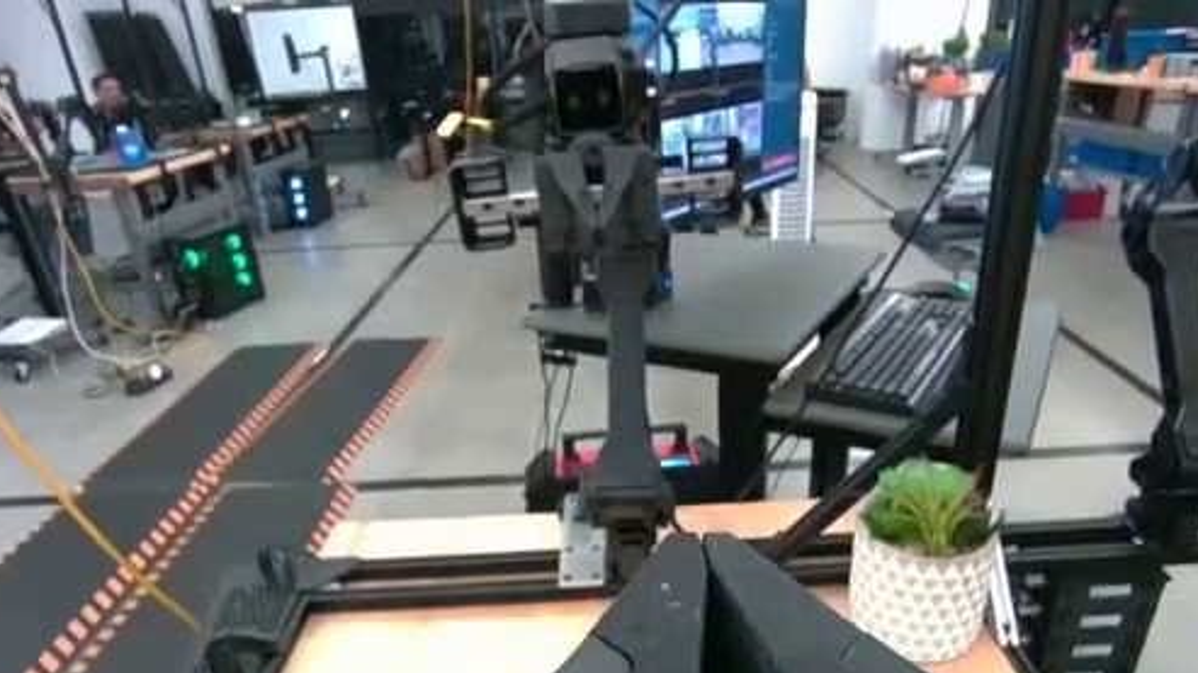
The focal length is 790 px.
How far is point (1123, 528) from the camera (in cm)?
94.0
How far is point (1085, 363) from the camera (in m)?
3.727
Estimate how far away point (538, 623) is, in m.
0.866
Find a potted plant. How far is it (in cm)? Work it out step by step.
Position in the image: (927, 533)
Edge pixels: (855, 544), (992, 577)
Span in the image = sqrt((992 - 855)**2 + (577 - 544)**2) = 141 px
True span ~ 13.0 cm
Distance = focal length * true span / span in the image = 790 * 13.0 / 141 = 72.8 cm
